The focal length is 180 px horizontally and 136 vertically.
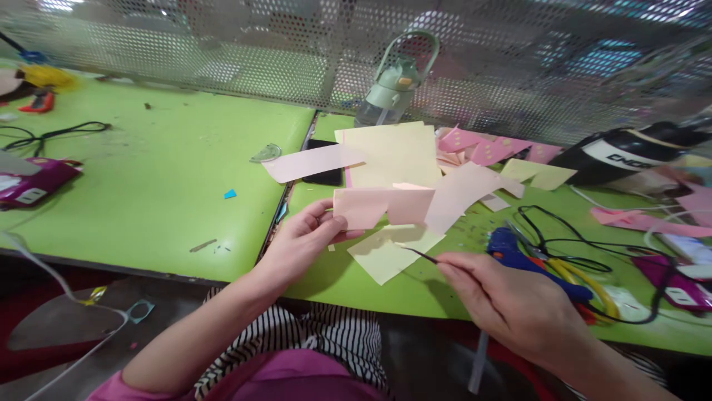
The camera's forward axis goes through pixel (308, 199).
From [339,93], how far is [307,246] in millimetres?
543

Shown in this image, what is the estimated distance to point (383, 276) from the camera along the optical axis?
0.242m

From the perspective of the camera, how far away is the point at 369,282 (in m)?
0.236

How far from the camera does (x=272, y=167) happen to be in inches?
13.41

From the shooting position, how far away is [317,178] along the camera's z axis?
1.105ft

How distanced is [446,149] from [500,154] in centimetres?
10.9

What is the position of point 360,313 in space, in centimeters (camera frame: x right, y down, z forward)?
(13.1, 37.7, 43.9)

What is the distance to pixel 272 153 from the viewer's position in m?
0.370

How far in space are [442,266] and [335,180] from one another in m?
0.229

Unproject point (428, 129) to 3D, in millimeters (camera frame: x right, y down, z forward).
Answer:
(284, -217, 415)

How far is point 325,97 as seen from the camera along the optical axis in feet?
1.580

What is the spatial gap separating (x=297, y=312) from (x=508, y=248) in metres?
0.500

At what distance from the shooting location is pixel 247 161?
13.78 inches

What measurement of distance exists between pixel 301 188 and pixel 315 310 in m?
0.455

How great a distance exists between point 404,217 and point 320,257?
0.131 metres

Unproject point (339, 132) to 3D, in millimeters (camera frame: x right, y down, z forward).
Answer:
(81, -222, 442)

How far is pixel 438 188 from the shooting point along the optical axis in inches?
13.99

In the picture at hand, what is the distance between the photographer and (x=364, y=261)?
25.0 cm
